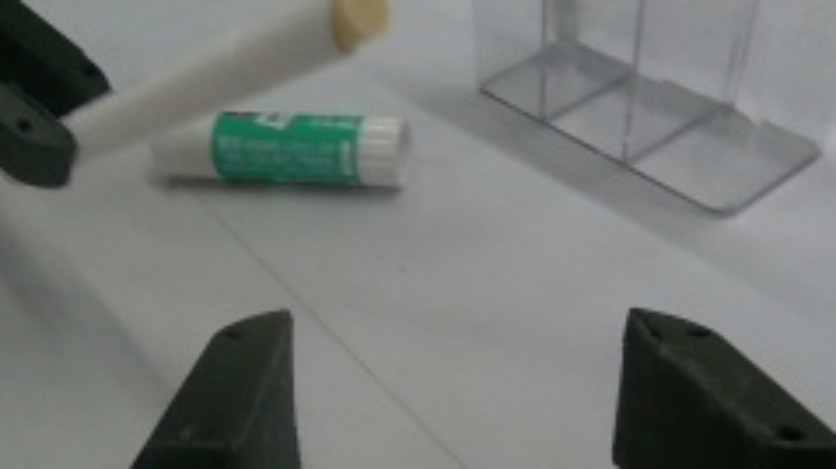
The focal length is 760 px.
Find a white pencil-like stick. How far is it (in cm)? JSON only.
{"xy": [302, 40], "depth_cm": 13.1}
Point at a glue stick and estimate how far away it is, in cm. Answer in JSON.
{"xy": [236, 145], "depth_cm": 27.7}
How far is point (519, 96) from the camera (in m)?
0.302
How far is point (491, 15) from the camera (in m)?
0.290
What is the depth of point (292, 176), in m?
0.279
